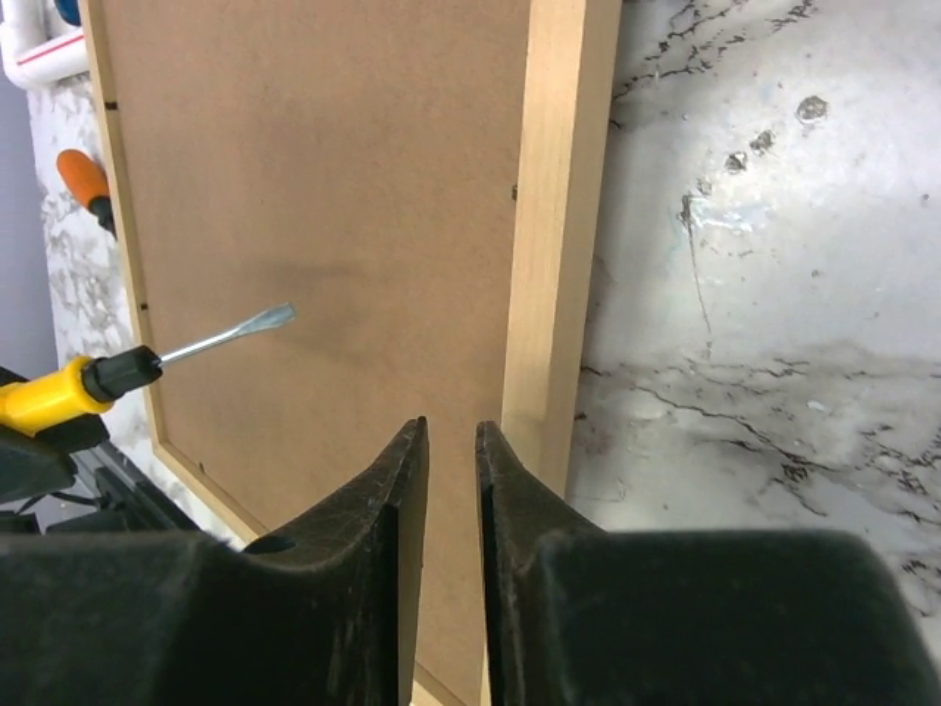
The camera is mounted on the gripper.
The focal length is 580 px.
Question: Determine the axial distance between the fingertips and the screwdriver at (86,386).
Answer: 24mm

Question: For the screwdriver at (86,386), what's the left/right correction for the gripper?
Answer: Left: 112mm

